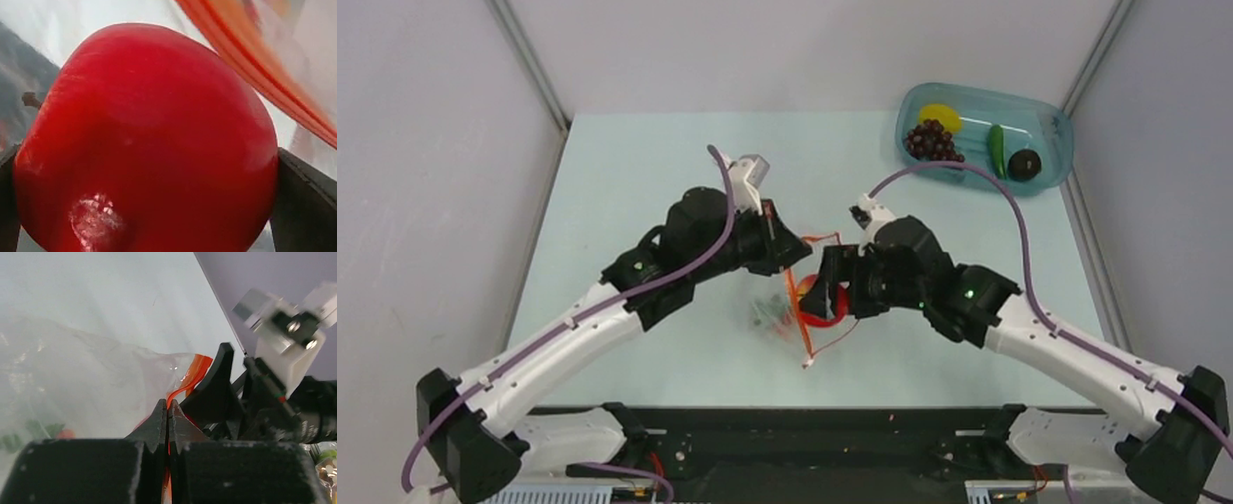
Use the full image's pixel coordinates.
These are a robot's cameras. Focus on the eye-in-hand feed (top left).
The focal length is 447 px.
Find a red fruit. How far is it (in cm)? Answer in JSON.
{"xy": [145, 159], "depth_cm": 10.7}
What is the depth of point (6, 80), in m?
0.50
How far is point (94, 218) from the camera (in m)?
0.11
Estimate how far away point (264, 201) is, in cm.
11.8
